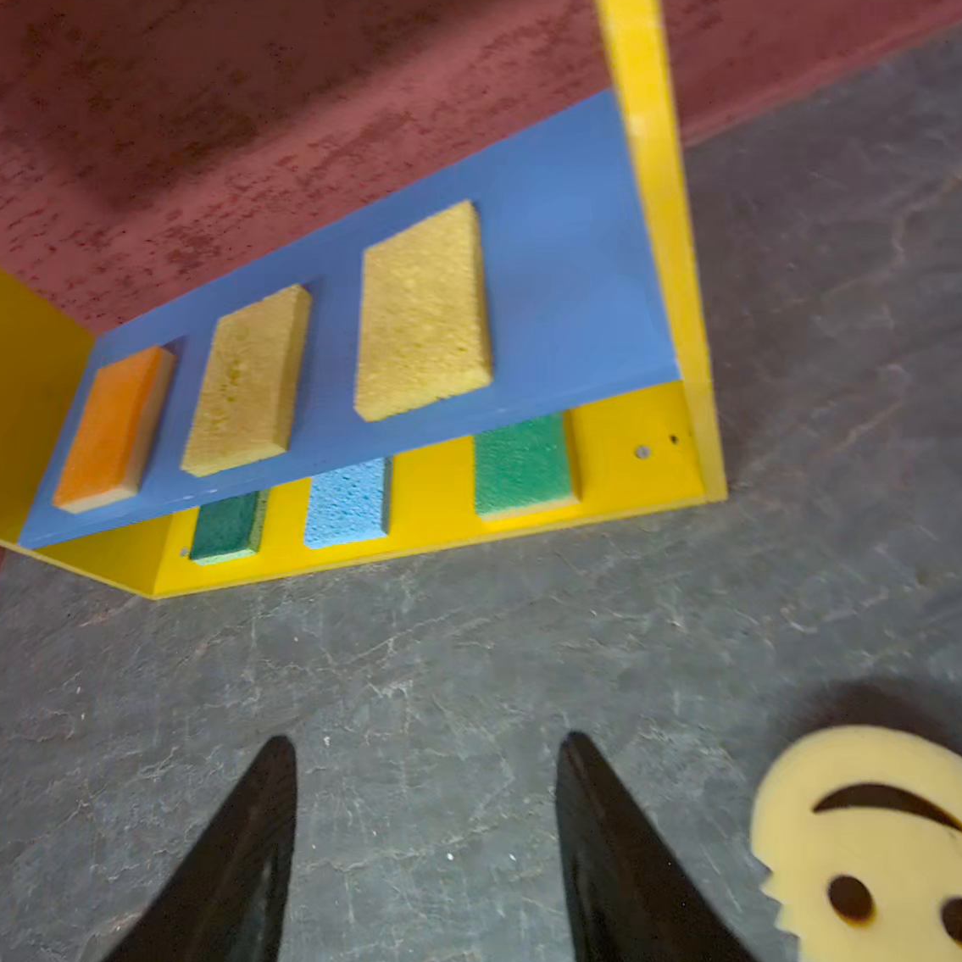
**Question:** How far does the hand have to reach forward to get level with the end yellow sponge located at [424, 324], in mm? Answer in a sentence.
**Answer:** Projected onto the approach axis, the distance from the fingertips to the end yellow sponge located at [424, 324] comes to 243 mm.

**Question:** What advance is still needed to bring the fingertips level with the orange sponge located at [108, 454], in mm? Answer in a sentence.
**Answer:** The orange sponge located at [108, 454] lies ahead of the gripper tips, along the gripper axis, by 298 mm.

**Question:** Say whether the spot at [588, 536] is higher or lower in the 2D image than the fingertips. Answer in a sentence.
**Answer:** The spot at [588, 536] is higher in the 2D image.

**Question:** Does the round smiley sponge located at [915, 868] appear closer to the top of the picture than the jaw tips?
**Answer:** No.

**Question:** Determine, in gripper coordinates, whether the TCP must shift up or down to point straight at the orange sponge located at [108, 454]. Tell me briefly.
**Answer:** It's down.

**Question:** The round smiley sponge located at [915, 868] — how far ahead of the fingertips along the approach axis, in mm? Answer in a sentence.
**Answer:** Along where the gripper points, the separation between its tips and the round smiley sponge located at [915, 868] is 66 mm.

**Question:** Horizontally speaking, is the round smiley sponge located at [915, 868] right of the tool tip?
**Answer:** yes

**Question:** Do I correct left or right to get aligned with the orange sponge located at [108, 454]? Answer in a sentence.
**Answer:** From the hand's current position, the orange sponge located at [108, 454] is to the left.

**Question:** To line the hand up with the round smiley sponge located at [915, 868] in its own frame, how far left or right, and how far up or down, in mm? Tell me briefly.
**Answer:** Shift 197 mm to the right and 152 mm down.

